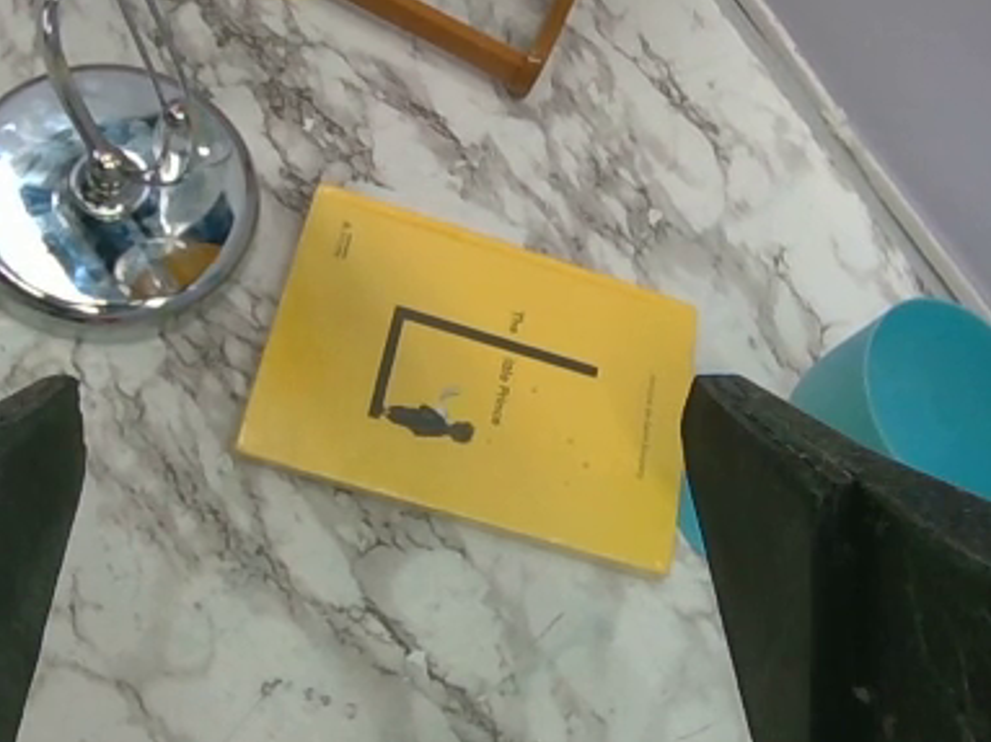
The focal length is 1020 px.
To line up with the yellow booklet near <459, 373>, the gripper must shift right.
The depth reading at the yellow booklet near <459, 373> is 50.2cm.
